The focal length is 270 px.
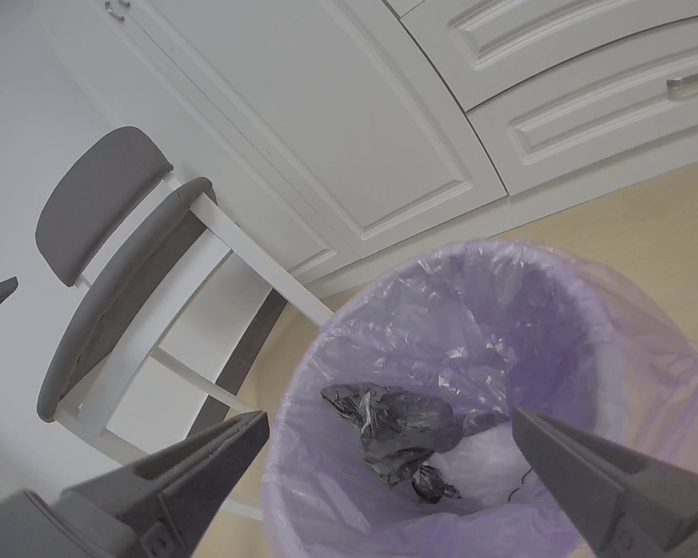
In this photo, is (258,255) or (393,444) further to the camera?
(258,255)

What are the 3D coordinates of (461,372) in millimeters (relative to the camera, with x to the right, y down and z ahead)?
(106, 90, 230)

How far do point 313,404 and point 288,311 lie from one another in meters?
0.935

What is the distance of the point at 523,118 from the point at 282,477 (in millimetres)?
545

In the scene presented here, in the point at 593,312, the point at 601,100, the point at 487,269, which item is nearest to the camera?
the point at 593,312

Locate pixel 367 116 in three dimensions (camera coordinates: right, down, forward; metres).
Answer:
(0.027, -0.295, 0.439)

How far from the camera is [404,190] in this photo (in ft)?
1.728

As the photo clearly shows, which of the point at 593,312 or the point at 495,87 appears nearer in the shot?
the point at 593,312

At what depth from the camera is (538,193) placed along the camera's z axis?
0.419 m

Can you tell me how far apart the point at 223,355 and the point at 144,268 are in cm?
80.5

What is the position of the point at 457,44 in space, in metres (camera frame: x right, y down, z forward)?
(0.150, -0.352, 0.296)

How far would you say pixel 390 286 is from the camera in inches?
9.13

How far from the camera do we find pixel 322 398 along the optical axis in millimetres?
220

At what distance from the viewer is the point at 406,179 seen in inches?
19.93

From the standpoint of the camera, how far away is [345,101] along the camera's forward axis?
43.2 centimetres

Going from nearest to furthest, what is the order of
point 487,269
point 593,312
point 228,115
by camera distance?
1. point 593,312
2. point 487,269
3. point 228,115

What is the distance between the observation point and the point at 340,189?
58.1 centimetres

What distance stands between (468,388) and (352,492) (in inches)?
5.46

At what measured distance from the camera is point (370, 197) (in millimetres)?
568

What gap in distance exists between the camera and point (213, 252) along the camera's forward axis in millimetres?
303

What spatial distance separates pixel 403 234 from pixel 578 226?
0.373m

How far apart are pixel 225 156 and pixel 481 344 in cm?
70.1

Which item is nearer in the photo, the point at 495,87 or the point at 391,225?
the point at 495,87
